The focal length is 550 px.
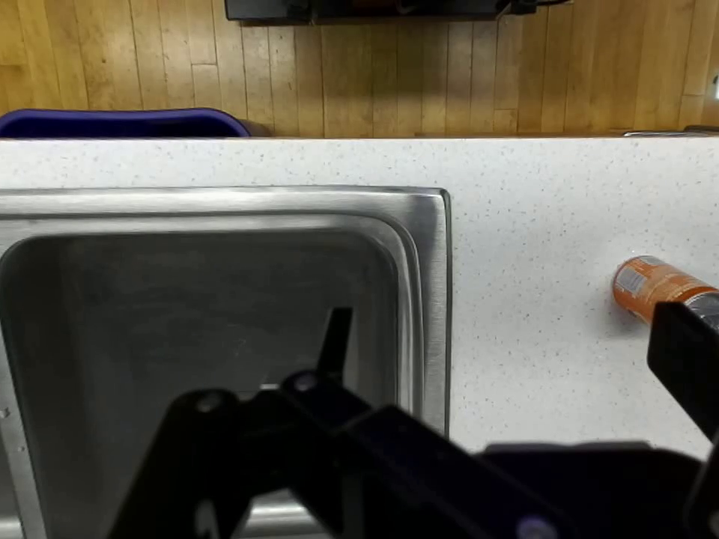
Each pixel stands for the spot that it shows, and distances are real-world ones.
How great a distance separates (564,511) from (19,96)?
152.7cm

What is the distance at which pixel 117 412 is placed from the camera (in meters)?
0.662

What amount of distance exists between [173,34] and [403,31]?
0.513m

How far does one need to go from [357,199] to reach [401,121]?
2.894 feet

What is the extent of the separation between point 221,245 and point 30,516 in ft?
1.082

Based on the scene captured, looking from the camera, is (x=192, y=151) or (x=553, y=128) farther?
(x=553, y=128)

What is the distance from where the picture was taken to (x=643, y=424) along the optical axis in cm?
55.7

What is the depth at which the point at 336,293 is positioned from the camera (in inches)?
24.49

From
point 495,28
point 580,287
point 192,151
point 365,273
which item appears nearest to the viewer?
point 192,151

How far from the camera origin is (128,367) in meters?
0.643

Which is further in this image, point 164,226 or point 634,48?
point 634,48

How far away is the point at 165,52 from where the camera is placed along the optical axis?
127.0cm

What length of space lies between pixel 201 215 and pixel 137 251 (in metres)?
0.161

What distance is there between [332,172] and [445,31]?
0.916m

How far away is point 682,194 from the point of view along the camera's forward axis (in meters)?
0.487

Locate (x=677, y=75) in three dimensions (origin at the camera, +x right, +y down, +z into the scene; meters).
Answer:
(0.755, -0.461, 1.256)

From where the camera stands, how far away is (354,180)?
48.0 cm

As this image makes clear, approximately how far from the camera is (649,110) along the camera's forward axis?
4.203 feet

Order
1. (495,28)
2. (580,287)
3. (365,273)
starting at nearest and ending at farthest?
(580,287) < (365,273) < (495,28)

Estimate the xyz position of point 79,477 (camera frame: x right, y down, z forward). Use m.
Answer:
(-0.309, 0.230, 0.632)

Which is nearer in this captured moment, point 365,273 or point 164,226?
point 164,226

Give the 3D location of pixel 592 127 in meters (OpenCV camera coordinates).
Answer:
(0.564, -0.345, 1.297)

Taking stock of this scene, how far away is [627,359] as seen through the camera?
0.534 meters
